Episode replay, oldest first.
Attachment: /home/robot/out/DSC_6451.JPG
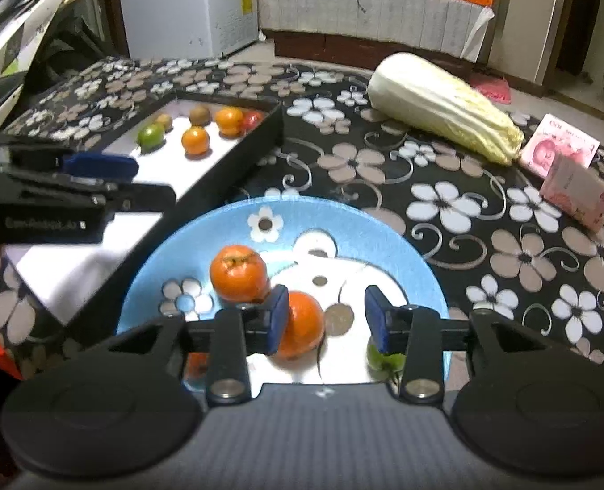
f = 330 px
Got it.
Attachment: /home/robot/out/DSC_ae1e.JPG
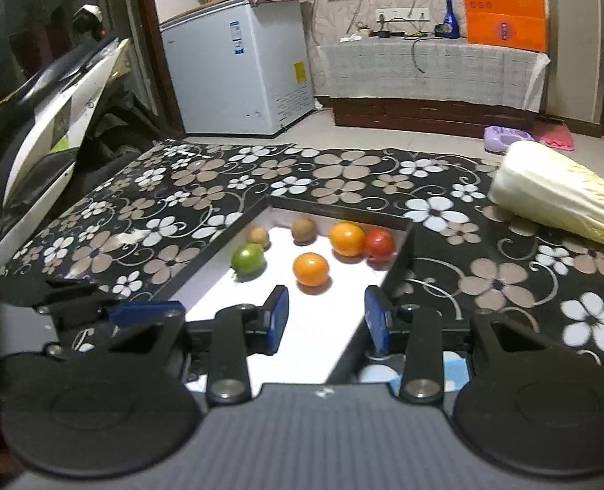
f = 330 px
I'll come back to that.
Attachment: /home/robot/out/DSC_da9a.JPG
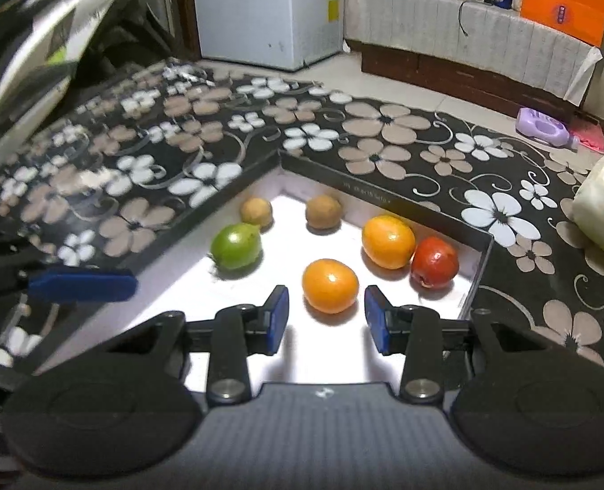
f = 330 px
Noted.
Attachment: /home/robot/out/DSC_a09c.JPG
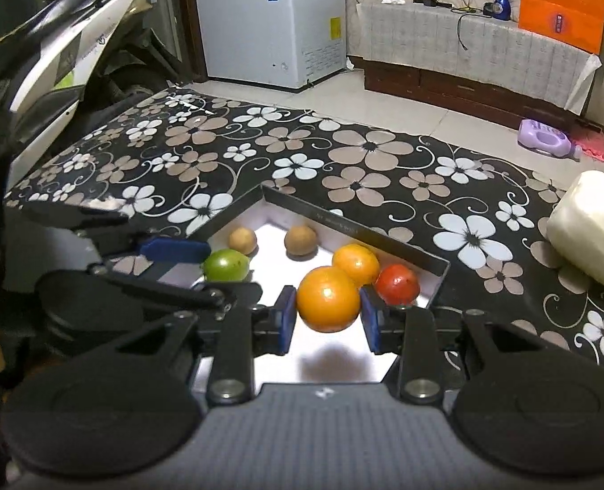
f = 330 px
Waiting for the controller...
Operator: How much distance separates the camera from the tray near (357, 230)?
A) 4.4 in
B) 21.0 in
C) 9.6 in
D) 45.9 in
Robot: C
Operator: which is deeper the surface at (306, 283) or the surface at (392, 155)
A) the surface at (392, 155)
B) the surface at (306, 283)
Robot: A
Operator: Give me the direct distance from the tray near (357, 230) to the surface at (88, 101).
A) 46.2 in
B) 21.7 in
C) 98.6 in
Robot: A
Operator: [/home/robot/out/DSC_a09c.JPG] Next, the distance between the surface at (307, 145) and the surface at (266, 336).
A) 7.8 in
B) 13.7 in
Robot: B
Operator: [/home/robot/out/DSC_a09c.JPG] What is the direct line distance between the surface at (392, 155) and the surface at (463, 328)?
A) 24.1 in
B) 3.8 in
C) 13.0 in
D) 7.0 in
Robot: C
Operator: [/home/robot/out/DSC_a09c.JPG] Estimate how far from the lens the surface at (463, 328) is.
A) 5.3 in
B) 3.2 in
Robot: B
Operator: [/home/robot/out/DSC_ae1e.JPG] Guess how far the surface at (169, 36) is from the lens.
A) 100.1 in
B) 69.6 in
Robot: B
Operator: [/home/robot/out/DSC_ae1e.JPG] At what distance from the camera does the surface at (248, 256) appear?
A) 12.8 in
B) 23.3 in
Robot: A
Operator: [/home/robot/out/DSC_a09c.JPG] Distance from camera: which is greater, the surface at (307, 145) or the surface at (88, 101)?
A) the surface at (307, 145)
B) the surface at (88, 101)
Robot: B
